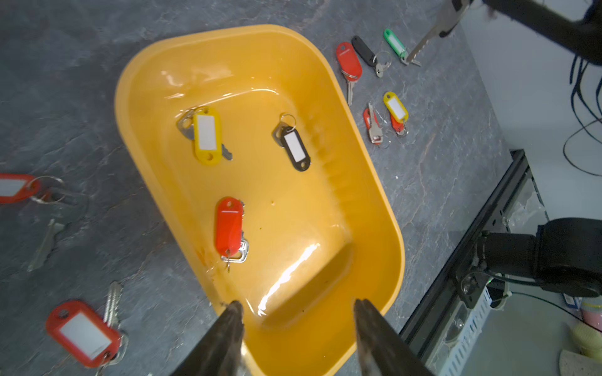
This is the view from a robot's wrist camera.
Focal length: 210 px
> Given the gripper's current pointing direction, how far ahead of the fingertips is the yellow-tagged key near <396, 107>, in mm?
about 267 mm
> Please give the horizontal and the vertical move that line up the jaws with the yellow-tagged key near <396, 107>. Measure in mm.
right 144 mm, up 49 mm
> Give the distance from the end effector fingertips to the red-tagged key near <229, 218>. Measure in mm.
about 118 mm
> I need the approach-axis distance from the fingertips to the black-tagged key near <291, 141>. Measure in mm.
about 164 mm
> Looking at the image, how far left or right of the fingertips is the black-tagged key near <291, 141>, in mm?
left 8 mm
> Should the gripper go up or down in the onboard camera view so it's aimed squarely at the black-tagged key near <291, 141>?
up
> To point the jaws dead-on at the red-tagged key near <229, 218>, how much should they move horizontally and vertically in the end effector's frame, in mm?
left 63 mm, down 20 mm
